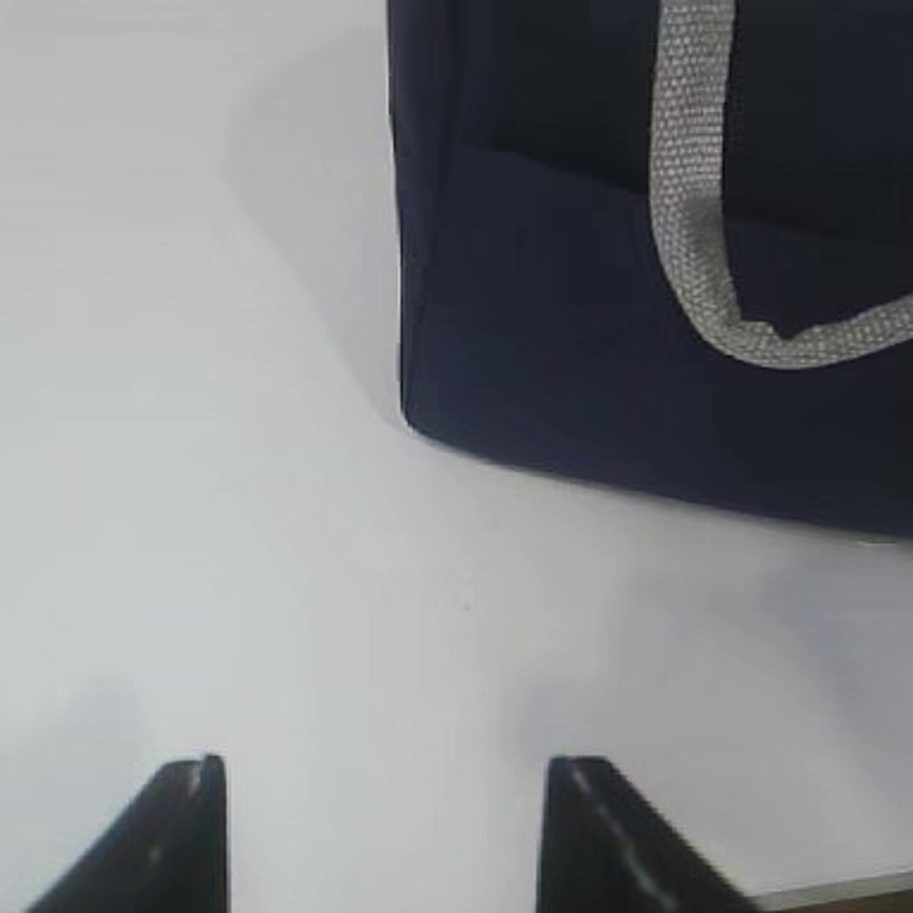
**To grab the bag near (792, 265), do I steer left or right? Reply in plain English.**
With respect to the fingers, the bag near (792, 265) is located on the right.

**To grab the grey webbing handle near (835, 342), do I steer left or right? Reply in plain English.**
With respect to the fingers, the grey webbing handle near (835, 342) is located on the right.

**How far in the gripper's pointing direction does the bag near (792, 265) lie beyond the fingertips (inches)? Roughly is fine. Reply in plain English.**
The remaining forward travel before the fingers are even with the bag near (792, 265) is 5 inches.

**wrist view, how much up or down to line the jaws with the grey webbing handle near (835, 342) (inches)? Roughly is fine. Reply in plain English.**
In the tool frame, the up-or-down offset from the tool line to the grey webbing handle near (835, 342) is 1 inch up.

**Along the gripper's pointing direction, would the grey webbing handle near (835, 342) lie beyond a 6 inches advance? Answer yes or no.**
No.

